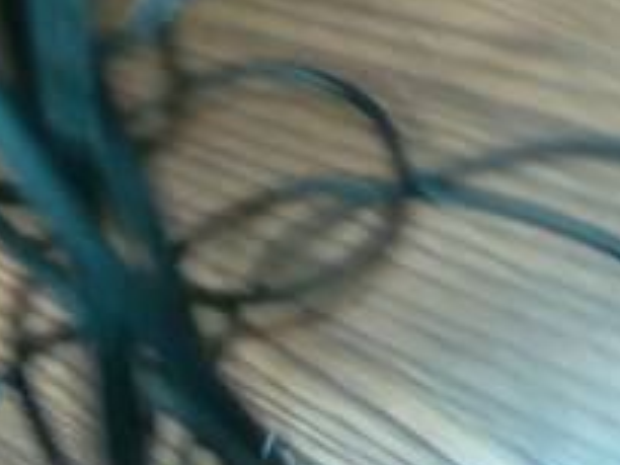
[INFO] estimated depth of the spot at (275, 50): 34.1 centimetres
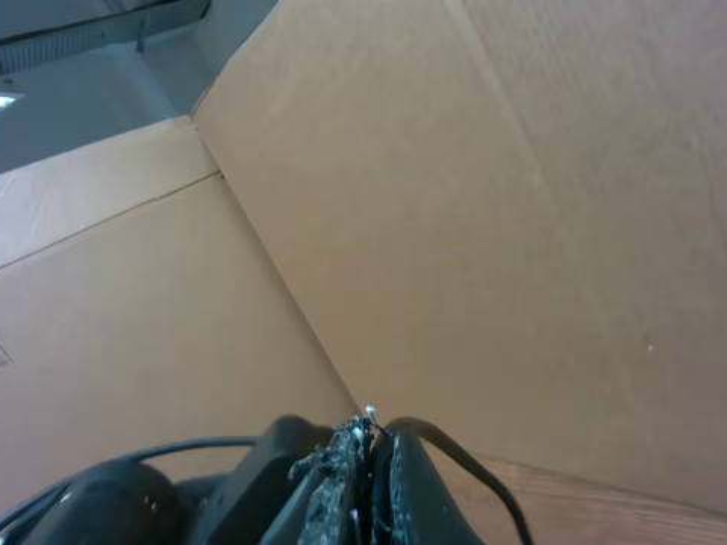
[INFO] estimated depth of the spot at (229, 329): 111.0 centimetres
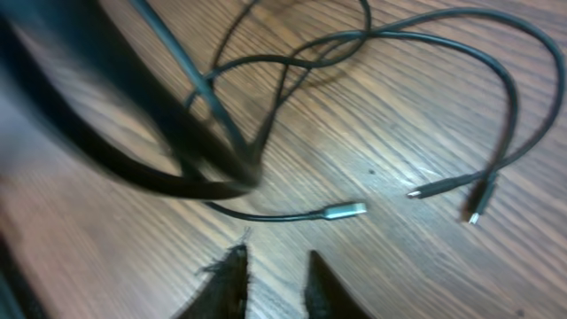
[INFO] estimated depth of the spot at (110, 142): 29.8 centimetres
